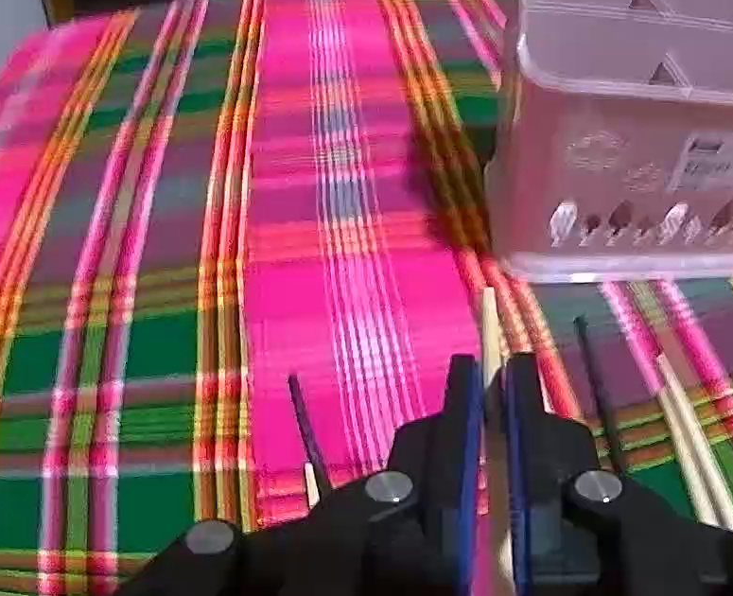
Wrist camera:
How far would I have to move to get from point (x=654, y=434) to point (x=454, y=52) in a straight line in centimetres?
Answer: 32.6
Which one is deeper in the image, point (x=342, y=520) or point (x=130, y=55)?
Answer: point (x=130, y=55)
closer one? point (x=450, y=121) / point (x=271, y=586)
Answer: point (x=271, y=586)
